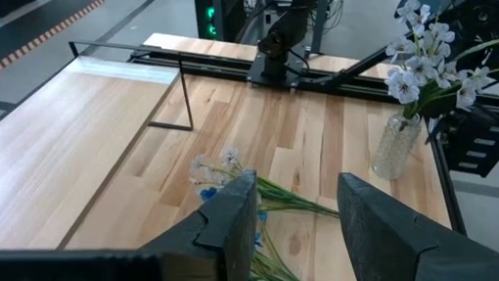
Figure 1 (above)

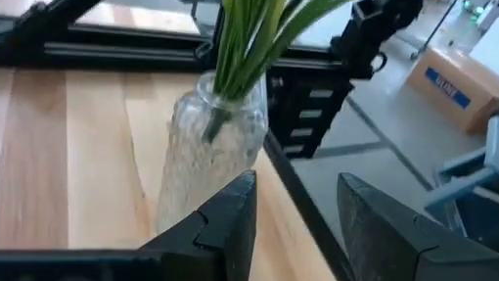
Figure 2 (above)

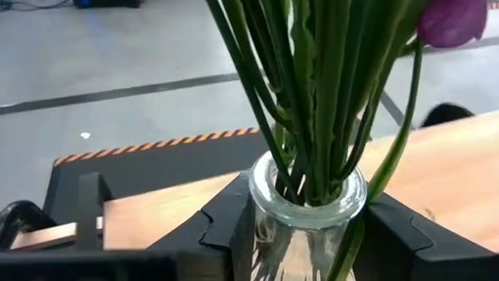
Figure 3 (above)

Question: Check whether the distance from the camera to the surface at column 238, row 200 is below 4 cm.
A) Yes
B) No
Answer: B)

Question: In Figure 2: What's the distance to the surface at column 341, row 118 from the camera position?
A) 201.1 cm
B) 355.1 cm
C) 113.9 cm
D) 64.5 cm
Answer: A)

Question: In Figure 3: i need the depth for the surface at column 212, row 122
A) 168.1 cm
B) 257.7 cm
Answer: A)

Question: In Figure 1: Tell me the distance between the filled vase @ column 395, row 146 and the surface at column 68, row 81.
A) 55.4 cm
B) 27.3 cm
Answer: A)

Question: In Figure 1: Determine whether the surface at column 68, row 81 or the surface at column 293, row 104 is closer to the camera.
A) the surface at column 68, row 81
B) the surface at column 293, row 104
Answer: A)

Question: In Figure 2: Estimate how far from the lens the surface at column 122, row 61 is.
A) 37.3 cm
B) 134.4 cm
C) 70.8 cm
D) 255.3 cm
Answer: A)

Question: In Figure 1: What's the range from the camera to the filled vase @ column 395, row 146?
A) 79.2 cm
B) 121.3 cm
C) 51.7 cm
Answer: C)

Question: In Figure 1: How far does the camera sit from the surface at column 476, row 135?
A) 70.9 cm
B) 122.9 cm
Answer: A)

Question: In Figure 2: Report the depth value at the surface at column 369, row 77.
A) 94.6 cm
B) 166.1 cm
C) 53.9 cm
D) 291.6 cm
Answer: C)

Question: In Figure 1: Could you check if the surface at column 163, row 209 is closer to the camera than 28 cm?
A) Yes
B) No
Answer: B)

